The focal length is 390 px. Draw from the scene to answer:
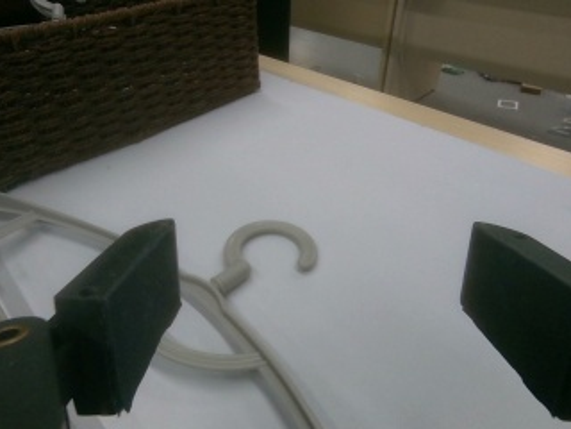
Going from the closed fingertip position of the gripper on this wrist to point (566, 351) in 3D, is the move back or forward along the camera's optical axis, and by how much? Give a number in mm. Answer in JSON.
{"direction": "back", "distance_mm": 43}

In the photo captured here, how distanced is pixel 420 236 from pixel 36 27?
338 millimetres

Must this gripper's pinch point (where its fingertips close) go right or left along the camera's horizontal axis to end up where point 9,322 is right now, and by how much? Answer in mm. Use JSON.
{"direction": "left", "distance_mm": 55}

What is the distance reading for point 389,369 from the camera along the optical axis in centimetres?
20.9

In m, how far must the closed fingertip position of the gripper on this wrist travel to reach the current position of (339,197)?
0.22

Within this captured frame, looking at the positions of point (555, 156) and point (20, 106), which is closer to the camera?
point (20, 106)

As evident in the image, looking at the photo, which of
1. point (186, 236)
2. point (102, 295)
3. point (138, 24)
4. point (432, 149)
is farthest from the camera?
point (432, 149)

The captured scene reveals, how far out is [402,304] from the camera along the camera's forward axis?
243 millimetres

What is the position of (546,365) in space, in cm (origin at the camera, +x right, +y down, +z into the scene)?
(5.0, 2.9, 7.4)

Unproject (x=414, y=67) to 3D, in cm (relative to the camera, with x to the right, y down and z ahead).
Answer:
(62.5, -71.2, 187.0)

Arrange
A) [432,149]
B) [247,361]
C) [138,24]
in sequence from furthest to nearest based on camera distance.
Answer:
[432,149] → [138,24] → [247,361]

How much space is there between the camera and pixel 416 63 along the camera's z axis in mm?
1860

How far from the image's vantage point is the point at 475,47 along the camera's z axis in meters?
1.44

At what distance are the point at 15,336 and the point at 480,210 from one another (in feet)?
1.07

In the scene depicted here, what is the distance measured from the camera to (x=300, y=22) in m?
1.90

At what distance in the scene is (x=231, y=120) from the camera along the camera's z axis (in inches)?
17.25

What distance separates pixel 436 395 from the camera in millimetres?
198

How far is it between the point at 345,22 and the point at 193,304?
1781mm

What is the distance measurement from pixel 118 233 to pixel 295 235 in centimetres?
13.4

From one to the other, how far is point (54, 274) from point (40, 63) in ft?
0.58

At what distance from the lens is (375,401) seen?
196 millimetres

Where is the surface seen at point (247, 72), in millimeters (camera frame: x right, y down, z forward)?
(-47, -174, 476)

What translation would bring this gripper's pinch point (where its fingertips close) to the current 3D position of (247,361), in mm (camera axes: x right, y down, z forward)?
(-29, 70, 90)

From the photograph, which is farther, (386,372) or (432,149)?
(432,149)

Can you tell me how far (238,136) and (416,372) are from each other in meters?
0.29

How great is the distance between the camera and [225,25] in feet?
1.40

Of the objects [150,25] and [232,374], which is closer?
[232,374]
